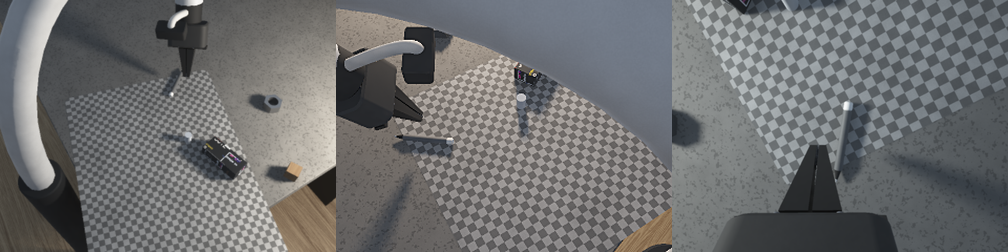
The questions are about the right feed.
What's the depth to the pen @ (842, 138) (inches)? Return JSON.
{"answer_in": 7.2}
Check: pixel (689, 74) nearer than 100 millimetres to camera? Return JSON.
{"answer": false}
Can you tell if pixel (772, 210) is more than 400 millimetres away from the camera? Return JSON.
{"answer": false}
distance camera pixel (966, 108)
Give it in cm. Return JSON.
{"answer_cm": 18.3}
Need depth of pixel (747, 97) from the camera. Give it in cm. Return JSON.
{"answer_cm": 19.5}
